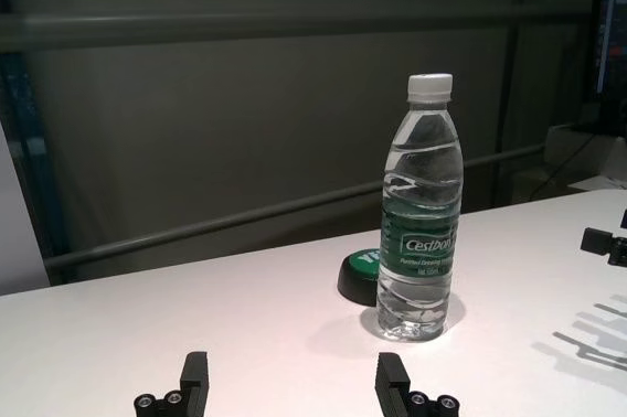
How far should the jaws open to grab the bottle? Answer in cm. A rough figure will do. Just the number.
6
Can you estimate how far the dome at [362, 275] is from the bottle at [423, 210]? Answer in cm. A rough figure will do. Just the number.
13
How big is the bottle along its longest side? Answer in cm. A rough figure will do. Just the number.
24
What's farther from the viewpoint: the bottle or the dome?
dome
